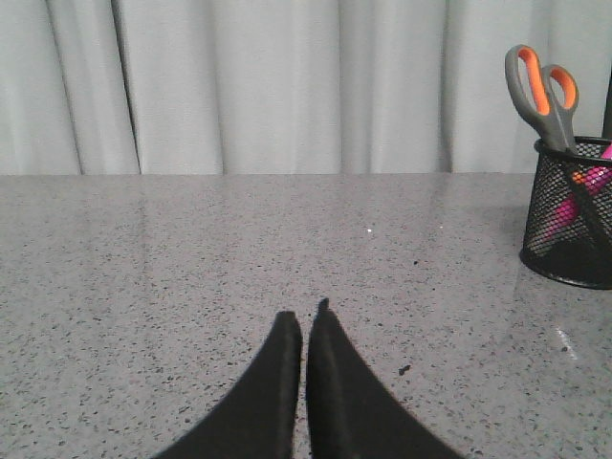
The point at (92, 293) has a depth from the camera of 33.7 cm.
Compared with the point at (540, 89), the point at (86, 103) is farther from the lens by 21.2 cm.
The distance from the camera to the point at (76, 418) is 22.7 cm.
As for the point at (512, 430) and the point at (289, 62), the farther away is the point at (289, 62).
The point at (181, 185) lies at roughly 57.5 cm from the camera.
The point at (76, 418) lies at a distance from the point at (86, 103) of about 46.2 cm.
